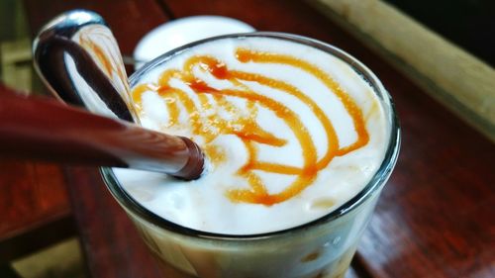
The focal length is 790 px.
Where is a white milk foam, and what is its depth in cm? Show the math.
Location: (225, 178)
Edge pixels: (124, 186), (381, 107)
Apparent size = √((381 - 124)² + (186 - 107)²) = 269 px
True size ≈ 7.5 cm
Distance = focal length · true size / apparent size = 790 · 7.5 / 269 = 22.0 cm
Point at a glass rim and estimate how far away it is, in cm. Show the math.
Location: (317, 222)
Edge pixels: (109, 189), (394, 112)
Apparent size = √((394 - 109)² + (189 - 112)²) = 295 px
True size ≈ 8.1 cm
Distance = focal length · true size / apparent size = 790 · 8.1 / 295 = 21.7 cm
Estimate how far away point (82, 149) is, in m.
0.165
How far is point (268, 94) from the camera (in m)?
0.249
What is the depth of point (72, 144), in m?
0.162
